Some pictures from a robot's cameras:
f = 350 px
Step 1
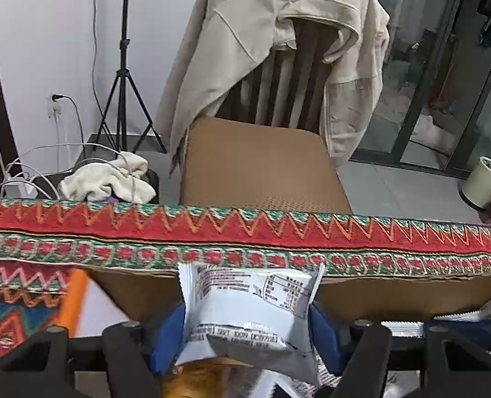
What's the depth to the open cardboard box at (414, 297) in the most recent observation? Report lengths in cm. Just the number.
21
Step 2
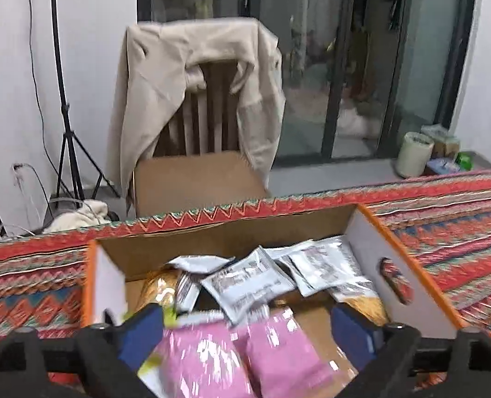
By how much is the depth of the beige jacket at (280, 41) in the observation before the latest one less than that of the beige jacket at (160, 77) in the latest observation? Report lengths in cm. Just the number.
16
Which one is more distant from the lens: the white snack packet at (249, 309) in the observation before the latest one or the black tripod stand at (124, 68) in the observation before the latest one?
black tripod stand
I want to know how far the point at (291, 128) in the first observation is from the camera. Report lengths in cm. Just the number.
98
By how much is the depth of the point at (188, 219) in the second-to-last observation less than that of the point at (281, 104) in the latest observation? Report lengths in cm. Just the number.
83
